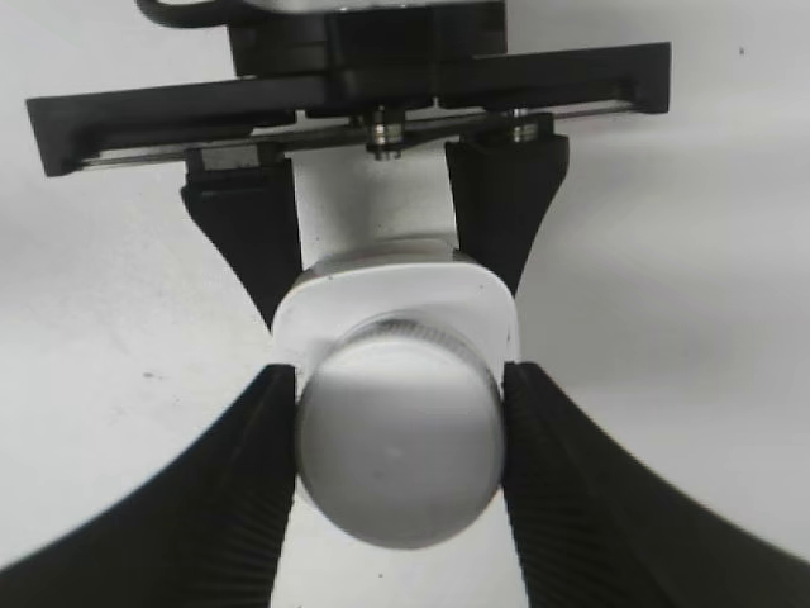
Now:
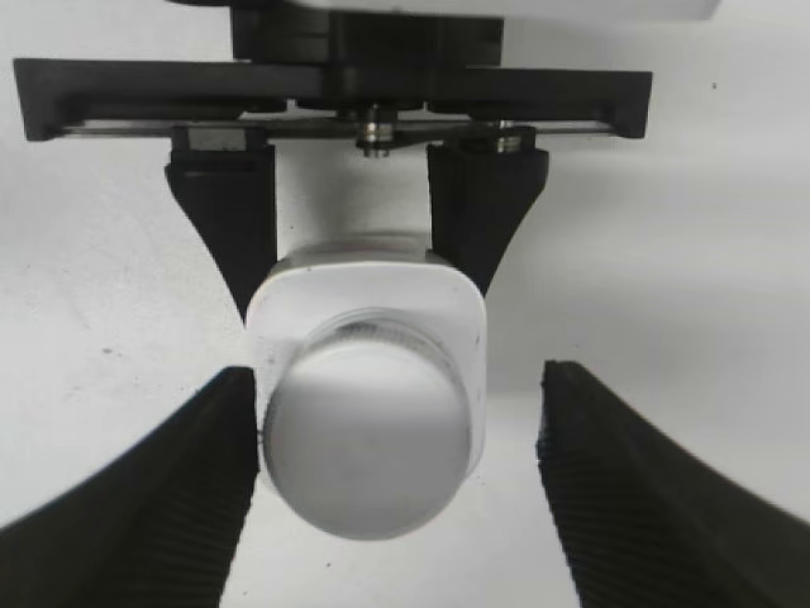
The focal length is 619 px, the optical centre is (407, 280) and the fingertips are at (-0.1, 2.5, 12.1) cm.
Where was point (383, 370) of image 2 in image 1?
[412, 369]
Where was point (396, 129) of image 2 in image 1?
[406, 129]
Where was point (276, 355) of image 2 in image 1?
[305, 365]
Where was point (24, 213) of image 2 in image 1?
[55, 248]
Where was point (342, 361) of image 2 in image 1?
[370, 364]
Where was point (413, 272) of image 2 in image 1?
[436, 273]
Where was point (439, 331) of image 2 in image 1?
[467, 329]
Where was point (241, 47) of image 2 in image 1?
[242, 64]
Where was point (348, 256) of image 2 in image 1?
[370, 261]
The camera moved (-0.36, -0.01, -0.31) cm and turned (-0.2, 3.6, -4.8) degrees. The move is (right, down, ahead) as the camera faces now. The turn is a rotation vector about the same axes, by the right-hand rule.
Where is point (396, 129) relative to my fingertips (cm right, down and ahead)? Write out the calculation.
Same point in image 1: (406, 129)
Lens distortion: small
Corrected for the turn = (406, 129) rotated by (0.2, -3.6, 4.8) degrees = (380, 125)
Shift in x = 380 - 396 = -16 px
Pixels from centre = 380 - 407 = -27 px
Depth = (focal length * move right - pixels from centre * move ahead) / shift = (619 * (-0.36) - (-27) * (-0.31)) / (-16) = (-222.84 - 8.37) / (-16) = -231.21 / (-16) = 14.5 cm
Right of the camera = (x - centre x) * depth / focal length = (396 - 407) * 14.5 / 619 = -0.3 cm
Down from the camera = (y - centre y) * depth / focal length = (129 - 280) * 14.5 / 619 = -3.5 cm
From the fingertips = (right, down, depth) - fingertips = (-0.3, -3.5, 14.5) - (-0.1, 2.5, 12.1) = (-0.2, -6.0, 2.4) cm
Between the fingers? no
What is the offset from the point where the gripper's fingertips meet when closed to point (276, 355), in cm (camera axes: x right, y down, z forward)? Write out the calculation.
Same point in image 1: (305, 365)
Lens distortion: small
Corrected for the turn = (305, 365) rotated by (0.2, -3.6, 4.8) degrees = (258, 353)
Shift in x = 258 - 276 = -18 px
Pixels from centre = 258 - 407 = -149 px
Depth = (focal length * move right - pixels from centre * move ahead) / shift = (619 * (-0.36) - (-149) * (-0.31)) / (-18) = (-222.84 - 46.19) / (-18) = -269.03 / (-18) = 14.9 cm
Right of the camera = (x - centre x) * depth / focal length = (276 - 407) * 14.9 / 619 = -3.2 cm
Down from the camera = (y - centre y) * depth / focal length = (355 - 280) * 14.9 / 619 = 1.8 cm
From the fingertips = (right, down, depth) - fingertips = (-3.2, 1.8, 14.9) - (-0.1, 2.5, 12.1) = (-3.1, -0.7, 2.8) cm
Between the fingers? no
